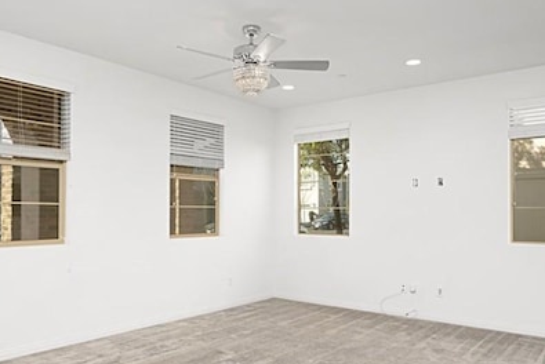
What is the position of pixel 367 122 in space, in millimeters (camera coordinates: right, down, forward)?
(1274, -796, 6417)

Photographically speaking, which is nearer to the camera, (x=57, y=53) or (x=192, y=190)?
(x=57, y=53)

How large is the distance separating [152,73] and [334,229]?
3195 millimetres

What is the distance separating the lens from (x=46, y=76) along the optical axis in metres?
4.57

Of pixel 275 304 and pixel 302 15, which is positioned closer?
pixel 302 15

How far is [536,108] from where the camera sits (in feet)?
17.0

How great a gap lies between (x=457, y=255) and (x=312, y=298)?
216cm

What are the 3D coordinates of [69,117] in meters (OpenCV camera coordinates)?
(-2.00, -0.63, 4.75)

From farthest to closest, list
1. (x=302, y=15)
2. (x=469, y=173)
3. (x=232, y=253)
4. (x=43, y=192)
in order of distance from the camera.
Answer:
(x=232, y=253) → (x=469, y=173) → (x=43, y=192) → (x=302, y=15)

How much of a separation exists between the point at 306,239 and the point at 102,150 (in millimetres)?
3181

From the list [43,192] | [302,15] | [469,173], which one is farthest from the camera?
[469,173]

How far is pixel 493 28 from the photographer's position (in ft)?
13.5

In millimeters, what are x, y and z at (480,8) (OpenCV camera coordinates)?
(1599, -1324, 3715)

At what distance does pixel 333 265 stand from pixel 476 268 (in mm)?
1921

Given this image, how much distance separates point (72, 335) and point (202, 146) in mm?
2703

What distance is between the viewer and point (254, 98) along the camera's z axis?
6.65 metres

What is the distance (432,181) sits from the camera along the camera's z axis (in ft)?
19.1

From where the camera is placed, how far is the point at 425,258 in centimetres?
580

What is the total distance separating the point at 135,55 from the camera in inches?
193

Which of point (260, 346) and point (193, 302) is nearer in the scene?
point (260, 346)

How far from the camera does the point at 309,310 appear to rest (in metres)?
6.21

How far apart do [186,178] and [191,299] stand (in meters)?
1.52

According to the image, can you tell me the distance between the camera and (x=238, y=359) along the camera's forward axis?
4.13m
